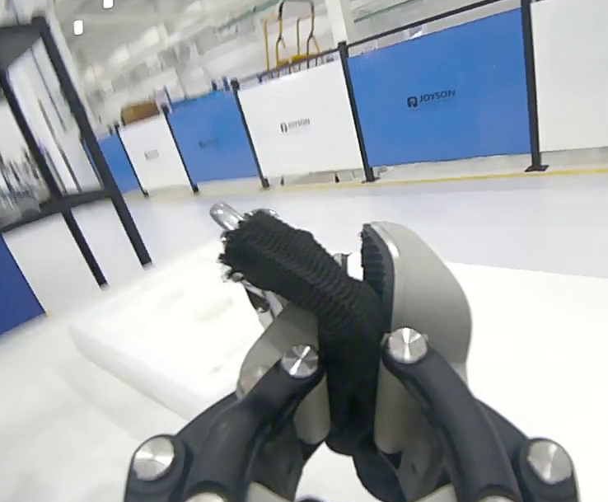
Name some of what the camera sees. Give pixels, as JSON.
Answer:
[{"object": "black cable", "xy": [314, 297]}, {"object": "silver ring", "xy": [226, 215]}]

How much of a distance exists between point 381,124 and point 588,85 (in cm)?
151.3

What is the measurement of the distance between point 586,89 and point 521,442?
118.69 inches

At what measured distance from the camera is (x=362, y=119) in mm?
3234

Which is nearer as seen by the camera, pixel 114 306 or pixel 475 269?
pixel 475 269

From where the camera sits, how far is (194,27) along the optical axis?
525.4cm

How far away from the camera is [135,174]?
16.612 ft

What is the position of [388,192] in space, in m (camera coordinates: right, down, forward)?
(0.677, -0.492, 3.228)

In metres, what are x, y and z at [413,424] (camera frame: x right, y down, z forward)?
(0.023, 0.038, 0.084)

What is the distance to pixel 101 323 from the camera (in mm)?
499

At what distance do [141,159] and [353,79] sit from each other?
2.858 meters

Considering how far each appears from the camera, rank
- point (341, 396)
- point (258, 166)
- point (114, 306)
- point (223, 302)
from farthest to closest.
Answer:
1. point (258, 166)
2. point (114, 306)
3. point (223, 302)
4. point (341, 396)

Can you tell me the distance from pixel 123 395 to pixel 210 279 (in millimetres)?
170

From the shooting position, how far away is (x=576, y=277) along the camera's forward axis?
0.364m

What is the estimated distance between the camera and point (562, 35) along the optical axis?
2.228 m

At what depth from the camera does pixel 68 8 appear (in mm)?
5221

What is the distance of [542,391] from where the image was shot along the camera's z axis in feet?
0.831

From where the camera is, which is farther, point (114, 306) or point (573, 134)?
point (573, 134)
